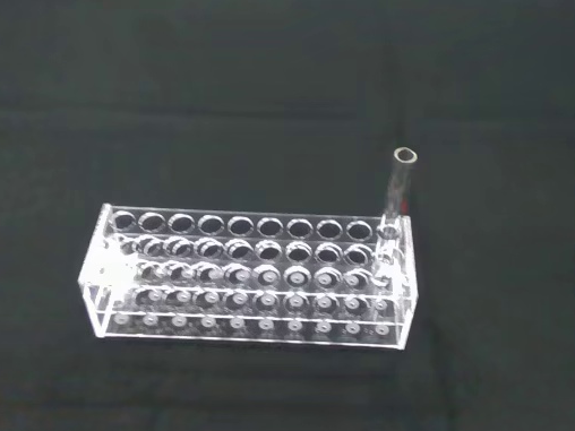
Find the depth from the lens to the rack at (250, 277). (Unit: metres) 0.570 m
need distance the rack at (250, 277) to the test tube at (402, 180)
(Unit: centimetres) 15.2 cm
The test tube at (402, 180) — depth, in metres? 0.509 m
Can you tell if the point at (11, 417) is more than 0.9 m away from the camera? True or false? false
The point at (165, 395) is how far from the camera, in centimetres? 53.0 cm
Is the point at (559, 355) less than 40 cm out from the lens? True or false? false
